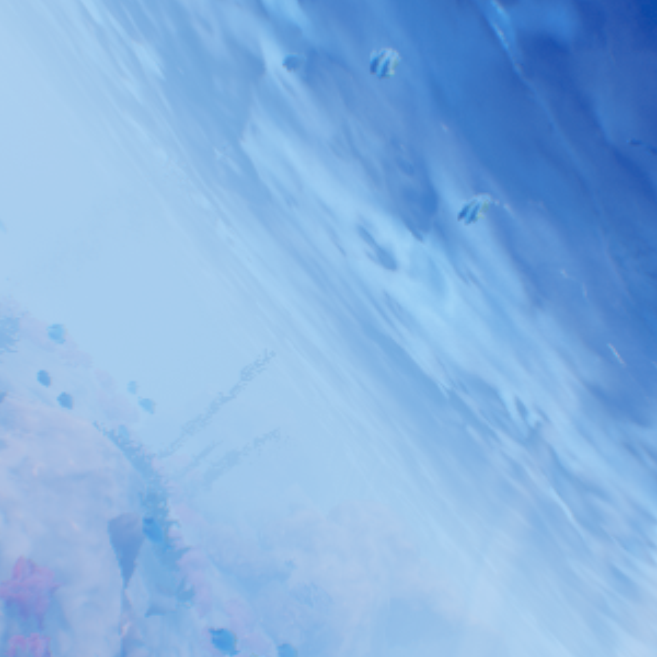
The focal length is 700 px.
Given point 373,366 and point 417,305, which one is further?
point 373,366

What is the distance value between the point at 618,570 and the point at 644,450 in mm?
9801

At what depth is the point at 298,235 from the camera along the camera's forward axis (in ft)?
88.2

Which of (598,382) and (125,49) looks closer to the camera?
(598,382)

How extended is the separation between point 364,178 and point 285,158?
4844 millimetres

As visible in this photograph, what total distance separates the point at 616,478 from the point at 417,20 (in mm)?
12269

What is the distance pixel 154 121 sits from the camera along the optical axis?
112 ft

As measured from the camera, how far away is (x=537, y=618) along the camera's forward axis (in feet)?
145

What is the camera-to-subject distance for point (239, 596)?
92.9 ft

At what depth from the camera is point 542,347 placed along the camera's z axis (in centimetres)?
1593

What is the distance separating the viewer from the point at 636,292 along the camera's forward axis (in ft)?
37.8

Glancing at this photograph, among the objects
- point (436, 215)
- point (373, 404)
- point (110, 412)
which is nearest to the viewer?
point (436, 215)

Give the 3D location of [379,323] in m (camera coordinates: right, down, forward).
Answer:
(1.97, -0.13, 26.00)

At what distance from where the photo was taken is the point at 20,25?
158ft

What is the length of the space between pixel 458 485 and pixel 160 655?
2030 centimetres

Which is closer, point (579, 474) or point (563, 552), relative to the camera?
point (579, 474)

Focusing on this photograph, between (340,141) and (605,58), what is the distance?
9.28m

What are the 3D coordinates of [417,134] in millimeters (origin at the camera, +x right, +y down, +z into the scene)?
(1794, -3796, 14053)

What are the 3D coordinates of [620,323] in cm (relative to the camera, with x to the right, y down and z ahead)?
(533, -7, 1252)

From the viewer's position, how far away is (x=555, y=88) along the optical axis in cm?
990

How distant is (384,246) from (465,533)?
29.7 metres

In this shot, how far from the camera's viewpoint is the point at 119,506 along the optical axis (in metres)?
19.9

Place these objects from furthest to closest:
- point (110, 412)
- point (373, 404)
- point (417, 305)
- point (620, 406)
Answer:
1. point (373, 404)
2. point (110, 412)
3. point (417, 305)
4. point (620, 406)
